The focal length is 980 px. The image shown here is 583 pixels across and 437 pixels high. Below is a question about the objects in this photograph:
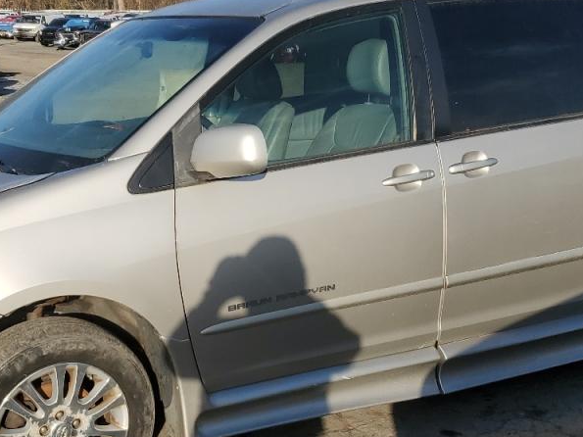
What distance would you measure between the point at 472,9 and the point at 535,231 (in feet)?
3.35

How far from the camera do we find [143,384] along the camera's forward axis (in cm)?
360

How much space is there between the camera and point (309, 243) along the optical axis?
12.5 ft

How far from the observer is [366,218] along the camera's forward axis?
3.92m

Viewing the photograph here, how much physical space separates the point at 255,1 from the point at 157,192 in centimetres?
125

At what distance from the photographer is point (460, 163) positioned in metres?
4.14

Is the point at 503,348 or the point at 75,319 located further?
the point at 503,348

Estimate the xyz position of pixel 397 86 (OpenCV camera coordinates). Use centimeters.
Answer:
(44, -55, 416)

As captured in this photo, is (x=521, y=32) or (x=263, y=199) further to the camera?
(x=521, y=32)

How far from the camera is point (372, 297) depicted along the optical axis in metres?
4.00

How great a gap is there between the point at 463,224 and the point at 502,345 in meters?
0.65

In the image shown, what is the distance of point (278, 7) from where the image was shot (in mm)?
4140

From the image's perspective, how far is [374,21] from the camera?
4.20 m

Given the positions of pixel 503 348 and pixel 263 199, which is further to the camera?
pixel 503 348

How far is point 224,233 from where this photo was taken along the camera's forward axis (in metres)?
3.65

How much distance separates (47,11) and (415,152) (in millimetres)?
66231

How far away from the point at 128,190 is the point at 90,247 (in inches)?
10.3

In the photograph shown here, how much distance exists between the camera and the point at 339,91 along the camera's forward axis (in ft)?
13.4

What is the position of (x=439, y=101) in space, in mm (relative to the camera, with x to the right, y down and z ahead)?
(618, -491, 4195)

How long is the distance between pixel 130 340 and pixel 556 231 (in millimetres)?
1979

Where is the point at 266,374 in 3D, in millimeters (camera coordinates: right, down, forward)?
(-102, 622, 3868)
